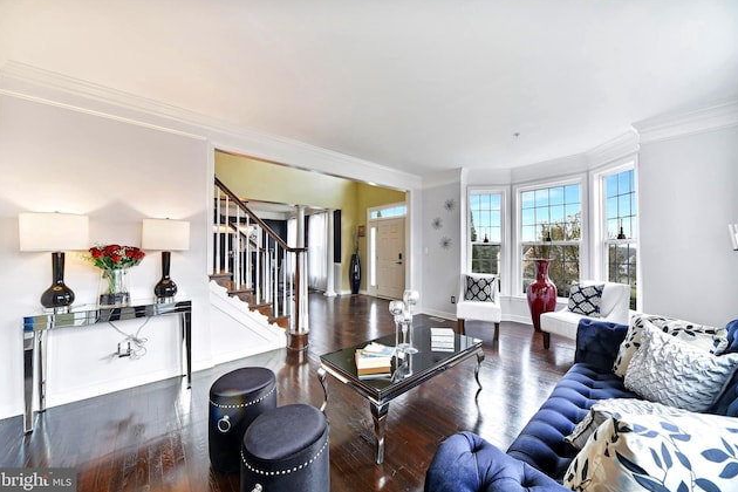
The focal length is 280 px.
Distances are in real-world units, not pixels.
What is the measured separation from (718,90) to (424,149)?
8.57 ft

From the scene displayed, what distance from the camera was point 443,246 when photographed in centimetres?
501

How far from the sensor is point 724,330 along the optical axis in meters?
1.56

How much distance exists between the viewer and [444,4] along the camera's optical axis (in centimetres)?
153

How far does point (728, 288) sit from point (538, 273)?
163 centimetres

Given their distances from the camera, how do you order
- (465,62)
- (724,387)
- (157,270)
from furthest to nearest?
(157,270)
(465,62)
(724,387)

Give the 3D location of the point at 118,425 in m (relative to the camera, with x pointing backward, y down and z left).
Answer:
(-1.97, 1.24, 1.72)

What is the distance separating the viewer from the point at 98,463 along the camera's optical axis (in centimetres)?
163

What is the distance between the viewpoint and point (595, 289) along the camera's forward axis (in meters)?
3.35

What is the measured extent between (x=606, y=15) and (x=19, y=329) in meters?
4.38

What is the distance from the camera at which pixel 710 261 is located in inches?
102

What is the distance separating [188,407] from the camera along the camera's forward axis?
7.20 ft

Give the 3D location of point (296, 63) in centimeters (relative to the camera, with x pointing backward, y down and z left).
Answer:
(-203, -131, 52)

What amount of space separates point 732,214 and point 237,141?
4.78 metres

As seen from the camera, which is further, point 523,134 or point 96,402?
point 523,134

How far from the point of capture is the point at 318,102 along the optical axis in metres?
2.55

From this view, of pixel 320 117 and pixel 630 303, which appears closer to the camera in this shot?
pixel 320 117

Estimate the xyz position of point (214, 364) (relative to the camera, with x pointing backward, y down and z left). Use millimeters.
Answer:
(-2914, 1214, 1573)

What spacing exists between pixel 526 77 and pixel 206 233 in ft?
10.4

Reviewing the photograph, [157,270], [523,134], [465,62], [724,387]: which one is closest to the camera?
[724,387]

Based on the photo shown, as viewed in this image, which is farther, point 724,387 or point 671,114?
point 671,114

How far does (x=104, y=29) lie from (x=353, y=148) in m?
2.44

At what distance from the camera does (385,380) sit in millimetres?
1743
